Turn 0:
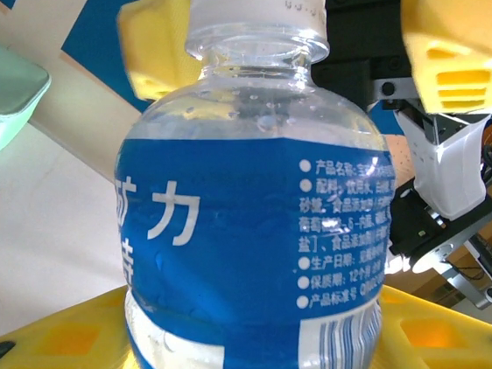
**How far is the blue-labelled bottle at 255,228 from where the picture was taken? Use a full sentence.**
In this image, the depth of the blue-labelled bottle at 255,228 is roughly 5 cm.

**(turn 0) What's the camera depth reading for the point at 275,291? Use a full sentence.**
The range from the camera to the point at 275,291 is 5 cm.

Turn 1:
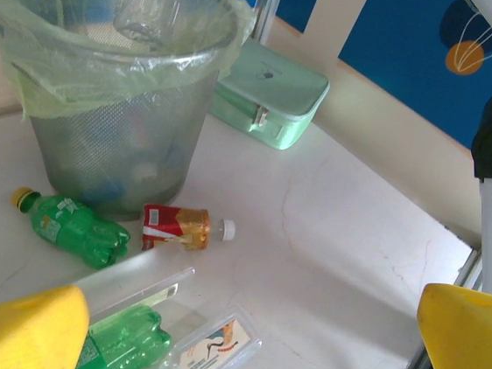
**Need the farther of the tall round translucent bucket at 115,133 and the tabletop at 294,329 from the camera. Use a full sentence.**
Seen from the camera, of the tall round translucent bucket at 115,133 and the tabletop at 294,329 the further one is the tabletop.

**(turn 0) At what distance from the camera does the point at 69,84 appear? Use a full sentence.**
The point at 69,84 appears at a camera distance of 69 cm.

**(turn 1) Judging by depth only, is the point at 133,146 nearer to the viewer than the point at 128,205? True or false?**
True.

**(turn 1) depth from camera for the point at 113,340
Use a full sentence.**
The camera sees the point at 113,340 at a depth of 35 cm.

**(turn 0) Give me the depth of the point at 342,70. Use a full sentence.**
As far as I can tell, the point at 342,70 is 14 cm from the camera.

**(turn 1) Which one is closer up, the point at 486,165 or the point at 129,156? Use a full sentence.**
Between the point at 486,165 and the point at 129,156, the one closer to the camera is the point at 486,165.

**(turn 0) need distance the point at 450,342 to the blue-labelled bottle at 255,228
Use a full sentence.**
The blue-labelled bottle at 255,228 lies at a distance from the point at 450,342 of about 5 cm.

